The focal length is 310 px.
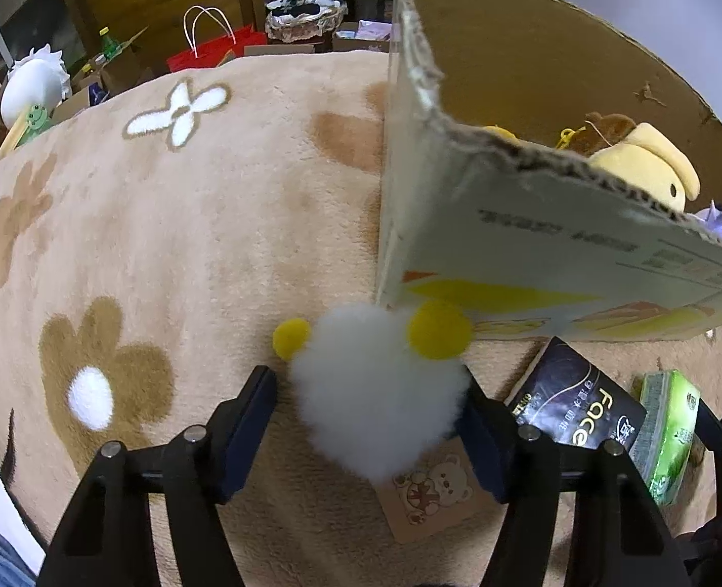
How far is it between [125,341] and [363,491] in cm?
13.4

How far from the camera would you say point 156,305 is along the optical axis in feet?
0.44

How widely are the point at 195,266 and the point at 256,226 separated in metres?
0.04

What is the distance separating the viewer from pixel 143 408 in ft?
0.38

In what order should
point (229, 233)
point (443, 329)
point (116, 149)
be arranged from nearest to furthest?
point (443, 329), point (229, 233), point (116, 149)

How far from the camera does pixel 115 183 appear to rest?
0.16 m

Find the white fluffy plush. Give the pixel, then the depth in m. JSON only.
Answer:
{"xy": [378, 390], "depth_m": 0.078}

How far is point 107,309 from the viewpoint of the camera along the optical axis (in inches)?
5.10

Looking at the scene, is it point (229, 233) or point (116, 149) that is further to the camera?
point (116, 149)

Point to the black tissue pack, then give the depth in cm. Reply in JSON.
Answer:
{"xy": [576, 404], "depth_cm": 9.7}

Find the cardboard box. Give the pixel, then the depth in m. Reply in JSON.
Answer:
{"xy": [517, 243], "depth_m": 0.048}

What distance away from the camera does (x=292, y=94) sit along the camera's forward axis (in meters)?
0.18

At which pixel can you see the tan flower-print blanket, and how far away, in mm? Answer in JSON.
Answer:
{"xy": [173, 243], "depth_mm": 144}

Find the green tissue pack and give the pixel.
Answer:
(667, 430)

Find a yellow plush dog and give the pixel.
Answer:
[639,166]

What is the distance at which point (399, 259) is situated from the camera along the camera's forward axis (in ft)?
0.21

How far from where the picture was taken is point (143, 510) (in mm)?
51

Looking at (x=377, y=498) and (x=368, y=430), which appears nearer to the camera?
(x=368, y=430)

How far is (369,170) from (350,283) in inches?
2.58

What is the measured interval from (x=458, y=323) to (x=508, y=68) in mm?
150

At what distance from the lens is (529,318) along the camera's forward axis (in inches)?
3.64

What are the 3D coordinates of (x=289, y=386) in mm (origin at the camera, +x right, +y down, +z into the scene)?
(-29, 38, 121)

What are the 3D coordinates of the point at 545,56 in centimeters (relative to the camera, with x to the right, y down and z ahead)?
(9.9, -12.7, 10.9)
